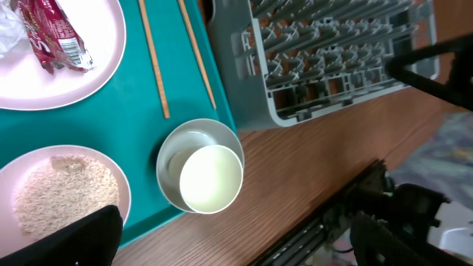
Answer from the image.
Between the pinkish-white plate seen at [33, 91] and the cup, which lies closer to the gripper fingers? cup
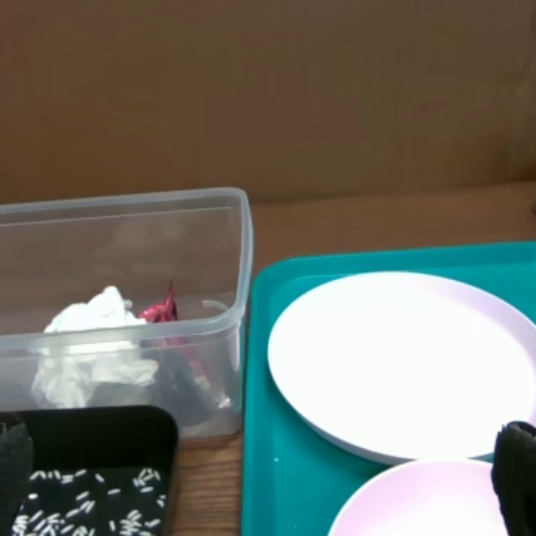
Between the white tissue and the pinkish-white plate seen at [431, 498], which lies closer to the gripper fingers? pinkish-white plate
